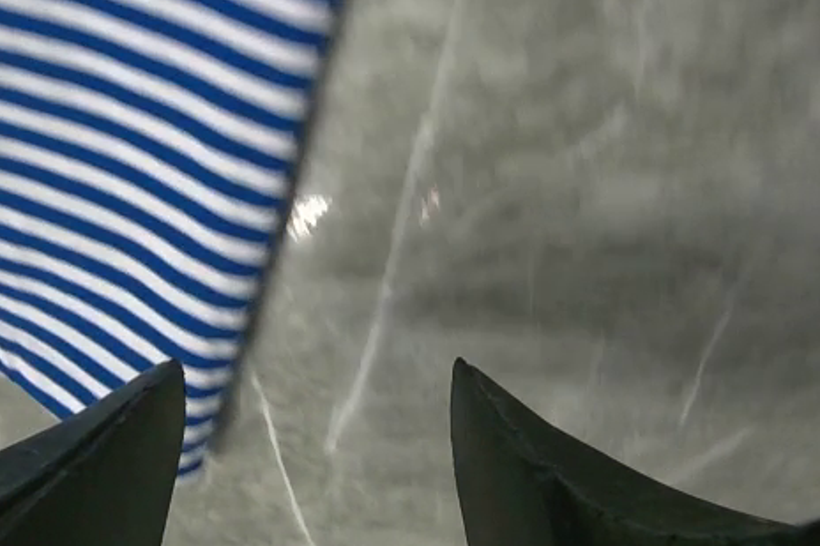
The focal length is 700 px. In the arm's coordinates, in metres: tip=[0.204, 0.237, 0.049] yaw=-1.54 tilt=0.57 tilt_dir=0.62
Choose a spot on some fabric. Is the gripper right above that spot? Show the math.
Fabric: at (36, 83)
Spot straight below the gripper: (367, 315)
Gap right in the image ≈ -0.083 m
Gap up in the image ≈ 0.057 m
Image right, in the arm's axes = (cos(yaw), sin(yaw)) = (cos(-1.54), sin(-1.54)) = (0.031, -1.000)
Image up, in the arm's axes = (-sin(yaw), cos(yaw)) = (1.000, 0.031)
Move = gap right × image right + gap up × image up = -0.083 × (0.031, -1.000) + 0.057 × (1.000, 0.031) = (0.054, 0.085) m
New position = tip + move = (0.204, 0.237) + (0.054, 0.085) = (0.258, 0.322) m
Length of the move = √(0.054² + 0.085²) = 0.101 m
Lined up (within 0.02 m)? 0.101 ≥ 0.02, so no
